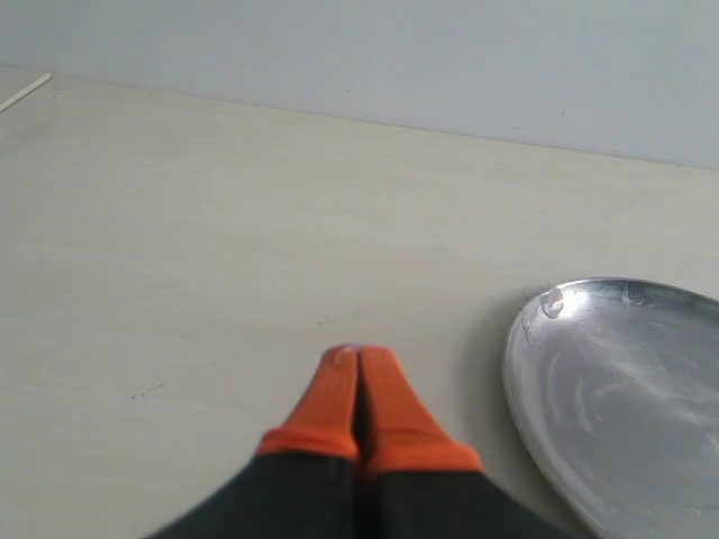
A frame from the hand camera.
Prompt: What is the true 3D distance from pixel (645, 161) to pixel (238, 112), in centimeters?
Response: They're about 48.2 cm apart.

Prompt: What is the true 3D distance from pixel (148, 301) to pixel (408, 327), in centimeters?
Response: They're about 17.4 cm apart.

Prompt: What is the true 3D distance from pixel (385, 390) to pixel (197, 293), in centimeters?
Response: They're about 30.5 cm apart.

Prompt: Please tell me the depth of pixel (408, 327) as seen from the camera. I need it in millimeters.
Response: I'd estimate 377 mm.

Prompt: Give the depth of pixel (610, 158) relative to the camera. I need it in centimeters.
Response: I'd say 65.9 cm.

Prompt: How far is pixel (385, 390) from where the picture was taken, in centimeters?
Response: Its depth is about 9.6 cm.

